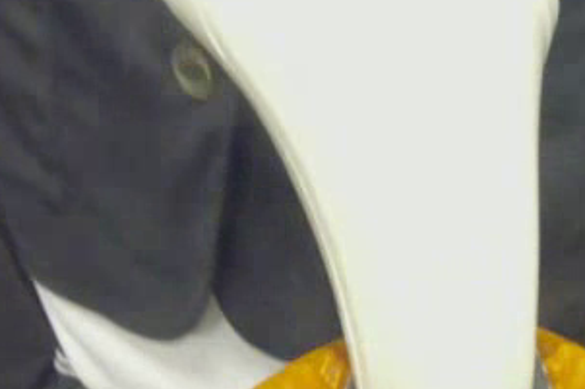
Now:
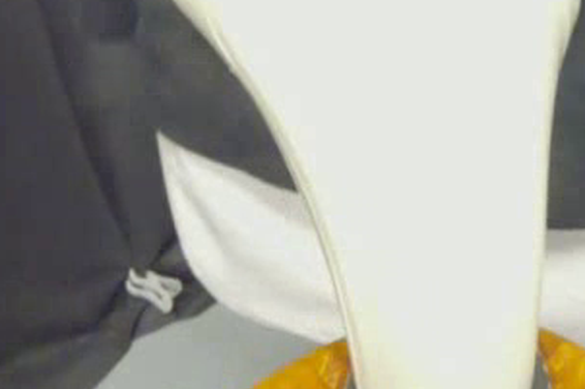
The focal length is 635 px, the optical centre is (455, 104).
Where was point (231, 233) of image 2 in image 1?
[100, 355]
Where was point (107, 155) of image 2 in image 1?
[13, 239]
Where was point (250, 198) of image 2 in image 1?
[116, 328]
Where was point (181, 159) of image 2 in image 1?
[51, 292]
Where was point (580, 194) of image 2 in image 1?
hidden
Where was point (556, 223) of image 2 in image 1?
hidden
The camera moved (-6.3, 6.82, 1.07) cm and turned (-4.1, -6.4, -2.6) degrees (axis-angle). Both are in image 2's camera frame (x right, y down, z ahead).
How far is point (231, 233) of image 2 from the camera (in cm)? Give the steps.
Match in image 1: (100, 355)
Lens distortion: too large to triangulate
Depth by eye ≈ 40.2 cm
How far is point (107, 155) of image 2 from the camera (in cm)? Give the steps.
Match in image 1: (13, 239)
Lens distortion: too large to triangulate
Depth by eye ≈ 107.4 cm
